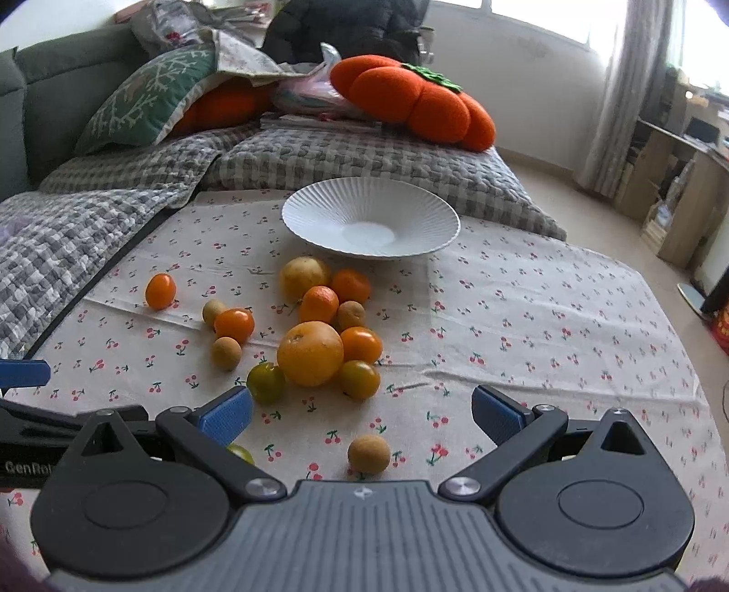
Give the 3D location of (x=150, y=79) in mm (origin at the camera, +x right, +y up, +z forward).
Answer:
(-421, 458, 455)

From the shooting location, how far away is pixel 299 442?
0.726ft

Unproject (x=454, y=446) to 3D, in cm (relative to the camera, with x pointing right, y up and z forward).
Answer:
(6.6, -9.9, 22.4)

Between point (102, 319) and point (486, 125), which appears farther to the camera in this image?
point (486, 125)

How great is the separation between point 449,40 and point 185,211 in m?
2.263

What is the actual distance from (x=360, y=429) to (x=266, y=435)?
0.067m

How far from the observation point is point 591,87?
5.165 ft

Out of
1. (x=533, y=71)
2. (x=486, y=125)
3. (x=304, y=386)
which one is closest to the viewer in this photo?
(x=304, y=386)

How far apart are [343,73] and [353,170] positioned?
25.3 cm

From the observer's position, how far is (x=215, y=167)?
49.9 centimetres

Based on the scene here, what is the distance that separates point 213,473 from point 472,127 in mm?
669

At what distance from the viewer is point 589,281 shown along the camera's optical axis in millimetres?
413

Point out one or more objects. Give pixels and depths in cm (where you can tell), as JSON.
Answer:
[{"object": "empty white ribbed plate", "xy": [319, 205], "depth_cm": 42.8}, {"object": "small green fruit", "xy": [240, 453]}, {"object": "brown fruit", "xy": [369, 454], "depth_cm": 19.9}]

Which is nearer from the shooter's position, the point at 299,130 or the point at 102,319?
the point at 102,319

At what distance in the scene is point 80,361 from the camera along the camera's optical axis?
0.241m

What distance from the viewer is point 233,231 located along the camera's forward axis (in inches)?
16.60

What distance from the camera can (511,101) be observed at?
1877 millimetres

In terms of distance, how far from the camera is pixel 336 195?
45.0cm
